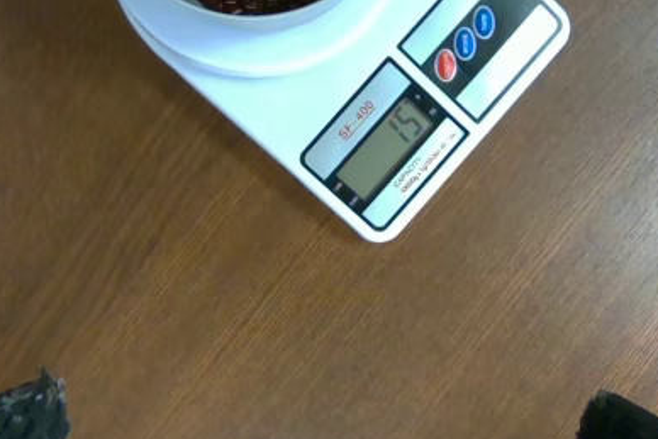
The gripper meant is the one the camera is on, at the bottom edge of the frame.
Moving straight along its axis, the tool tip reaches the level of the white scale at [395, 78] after 20.4 centimeters.
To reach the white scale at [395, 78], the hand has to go right.
